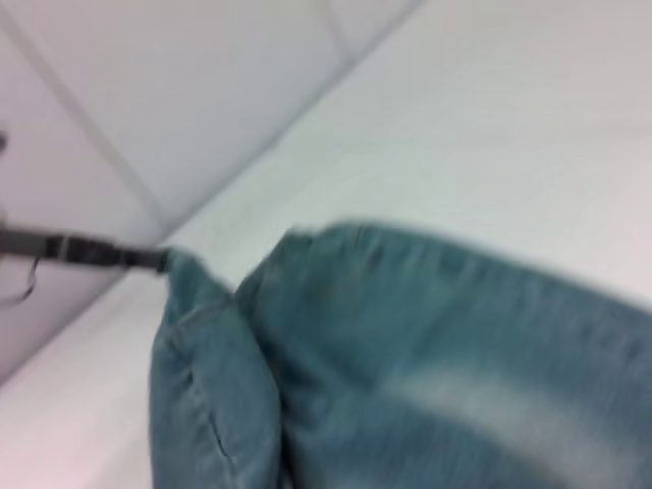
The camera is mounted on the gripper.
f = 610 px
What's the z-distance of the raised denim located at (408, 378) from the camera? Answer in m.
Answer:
0.376 m
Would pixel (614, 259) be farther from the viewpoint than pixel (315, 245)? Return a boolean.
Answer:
false
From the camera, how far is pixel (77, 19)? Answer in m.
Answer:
0.762 m
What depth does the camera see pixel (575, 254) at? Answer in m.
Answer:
0.387 m
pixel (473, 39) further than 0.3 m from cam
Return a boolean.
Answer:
true
